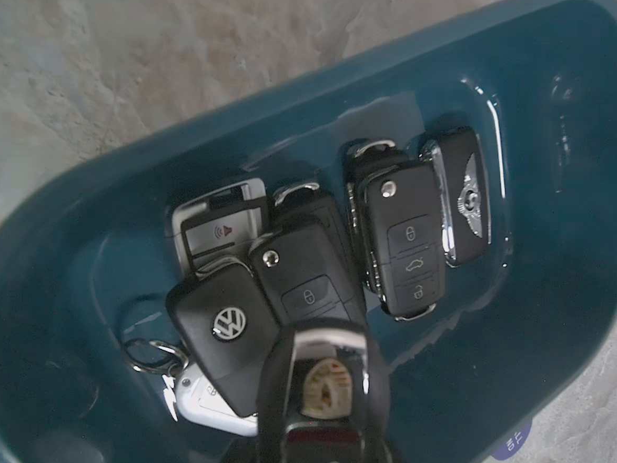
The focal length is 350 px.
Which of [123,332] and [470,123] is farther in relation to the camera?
[470,123]

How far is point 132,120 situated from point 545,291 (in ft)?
0.734

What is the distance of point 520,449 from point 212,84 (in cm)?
34.5

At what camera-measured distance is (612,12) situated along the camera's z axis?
0.409ft

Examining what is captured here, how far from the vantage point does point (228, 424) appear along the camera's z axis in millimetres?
143

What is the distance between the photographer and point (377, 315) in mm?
186

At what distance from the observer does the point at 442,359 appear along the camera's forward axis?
0.643 ft

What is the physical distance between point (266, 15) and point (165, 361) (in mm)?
135

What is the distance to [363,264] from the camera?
0.158 metres

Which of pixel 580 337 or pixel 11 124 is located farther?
pixel 580 337

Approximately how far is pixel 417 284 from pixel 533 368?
0.277ft

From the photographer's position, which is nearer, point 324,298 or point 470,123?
point 324,298

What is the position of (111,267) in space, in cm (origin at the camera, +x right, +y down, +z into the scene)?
(-7.3, 1.3, 13.4)

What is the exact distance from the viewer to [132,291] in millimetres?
138

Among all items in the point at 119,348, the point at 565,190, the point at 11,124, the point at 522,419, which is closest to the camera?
the point at 11,124

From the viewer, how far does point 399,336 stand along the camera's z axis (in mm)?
196

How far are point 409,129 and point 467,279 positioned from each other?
9.4cm

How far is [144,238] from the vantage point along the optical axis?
13.6 centimetres

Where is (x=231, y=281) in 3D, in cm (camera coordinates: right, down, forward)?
(-2.8, 1.8, 12.9)

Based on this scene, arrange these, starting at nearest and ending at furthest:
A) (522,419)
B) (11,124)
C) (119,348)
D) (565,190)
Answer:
(11,124) < (119,348) < (522,419) < (565,190)

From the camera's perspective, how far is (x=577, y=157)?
0.173 metres

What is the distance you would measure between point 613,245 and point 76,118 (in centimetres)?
24.0

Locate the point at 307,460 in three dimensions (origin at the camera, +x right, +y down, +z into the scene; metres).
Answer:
(0.000, 0.043, 0.068)
